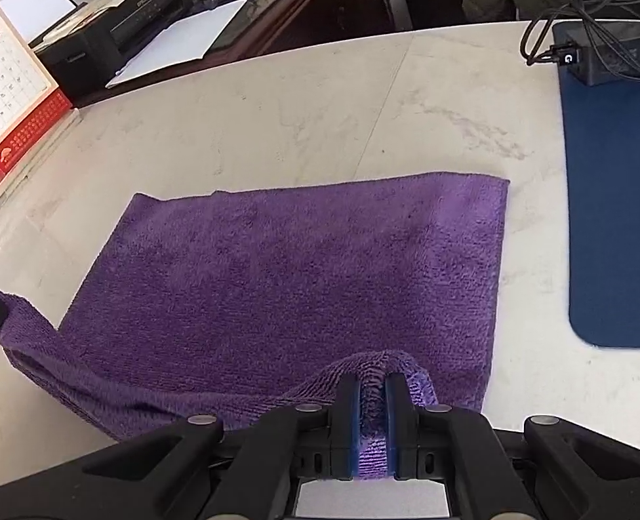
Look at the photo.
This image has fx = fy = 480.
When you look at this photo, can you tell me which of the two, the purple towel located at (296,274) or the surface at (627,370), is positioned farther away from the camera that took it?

the purple towel located at (296,274)

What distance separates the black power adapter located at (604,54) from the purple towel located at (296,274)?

about 0.299 meters

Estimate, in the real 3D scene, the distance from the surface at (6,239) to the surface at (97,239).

about 0.229 meters

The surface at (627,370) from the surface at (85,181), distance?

about 0.589 meters

